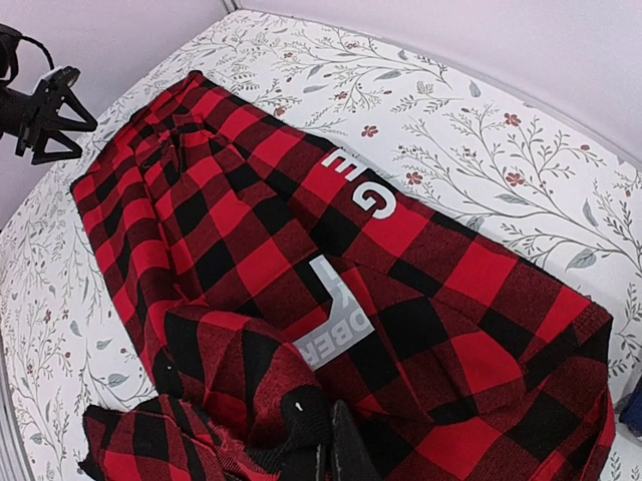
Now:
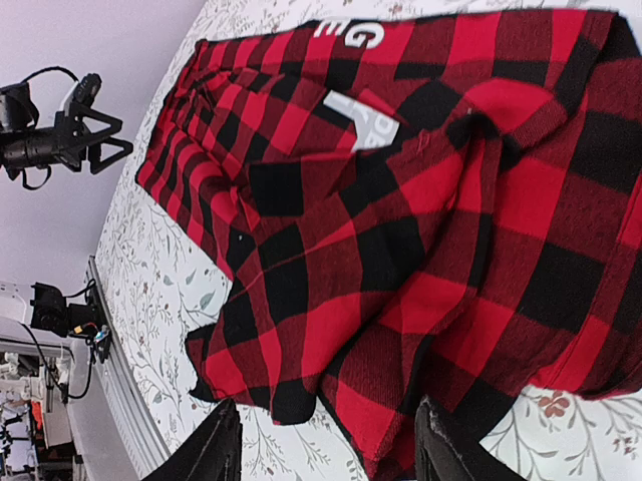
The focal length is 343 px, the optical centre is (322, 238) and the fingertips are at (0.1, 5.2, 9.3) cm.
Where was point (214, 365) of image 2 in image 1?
[114, 461]
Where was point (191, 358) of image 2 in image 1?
[88, 435]
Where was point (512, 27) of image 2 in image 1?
[518, 284]
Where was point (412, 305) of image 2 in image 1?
out of view
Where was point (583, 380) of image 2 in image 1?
out of view
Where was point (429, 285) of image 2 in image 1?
out of view
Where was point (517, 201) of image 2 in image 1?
[453, 446]
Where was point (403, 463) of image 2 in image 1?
out of view
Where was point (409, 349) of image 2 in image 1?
out of view
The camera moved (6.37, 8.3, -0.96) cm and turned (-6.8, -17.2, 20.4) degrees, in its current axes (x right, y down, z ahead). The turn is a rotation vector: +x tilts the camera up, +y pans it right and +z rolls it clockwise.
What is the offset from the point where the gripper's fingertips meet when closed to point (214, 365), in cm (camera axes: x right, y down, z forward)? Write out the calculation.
Same point in image 1: (114, 461)
Lens distortion: too large to triangulate
Depth ≈ 26.8 cm
Right of the camera ≈ -9.3 cm
Down from the camera ≈ 10.8 cm
From the fingertips = (right, down, depth) - fingertips = (-9.3, 10.8, 26.8) - (0.1, 5.2, 9.3) = (-9.4, 5.6, 17.5) cm
Between the fingers? no
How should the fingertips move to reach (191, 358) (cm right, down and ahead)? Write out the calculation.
Same point in image 1: (88, 435)
Lens distortion: too large to triangulate
Depth ≈ 29.9 cm
Right of the camera ≈ -12.7 cm
Down from the camera ≈ 11.5 cm
From the fingertips = (right, down, depth) - fingertips = (-12.7, 11.5, 29.9) - (0.1, 5.2, 9.3) = (-12.8, 6.3, 20.6) cm
Between the fingers? no
